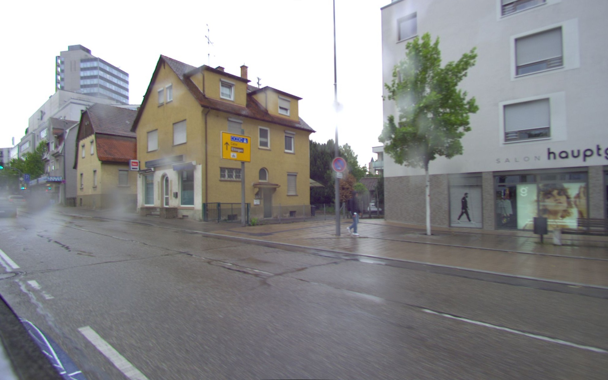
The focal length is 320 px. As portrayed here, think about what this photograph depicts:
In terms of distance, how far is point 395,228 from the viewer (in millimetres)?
16312

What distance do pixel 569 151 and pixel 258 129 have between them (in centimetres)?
1701

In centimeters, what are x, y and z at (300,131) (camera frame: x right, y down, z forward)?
(5, -439, 2486)

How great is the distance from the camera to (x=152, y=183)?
82.3 ft

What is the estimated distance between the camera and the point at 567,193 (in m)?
13.9

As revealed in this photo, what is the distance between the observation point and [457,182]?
16.7 meters

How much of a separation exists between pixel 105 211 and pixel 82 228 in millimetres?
15623

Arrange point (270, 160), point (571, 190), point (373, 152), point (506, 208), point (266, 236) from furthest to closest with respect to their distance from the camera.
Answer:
point (373, 152)
point (270, 160)
point (506, 208)
point (571, 190)
point (266, 236)

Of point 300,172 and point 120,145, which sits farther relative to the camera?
point 120,145

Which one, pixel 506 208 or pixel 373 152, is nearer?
pixel 506 208

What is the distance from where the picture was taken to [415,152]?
44.1 ft

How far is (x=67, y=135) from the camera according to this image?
41900 mm

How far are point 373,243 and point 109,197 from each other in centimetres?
2857

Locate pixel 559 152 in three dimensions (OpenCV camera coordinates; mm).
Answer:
(11390, -1552, 13820)

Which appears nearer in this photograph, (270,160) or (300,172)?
(270,160)

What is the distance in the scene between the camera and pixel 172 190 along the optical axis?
20790mm

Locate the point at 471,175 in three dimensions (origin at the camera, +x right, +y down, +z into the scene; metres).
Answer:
(8.80, -0.65, 16.16)

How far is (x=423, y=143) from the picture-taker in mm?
13789

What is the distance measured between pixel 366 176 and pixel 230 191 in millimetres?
29924

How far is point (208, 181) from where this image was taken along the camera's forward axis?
18927 millimetres

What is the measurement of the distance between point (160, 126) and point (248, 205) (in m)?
8.22

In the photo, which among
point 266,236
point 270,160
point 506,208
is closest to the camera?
point 266,236

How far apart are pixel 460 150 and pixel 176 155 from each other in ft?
53.8
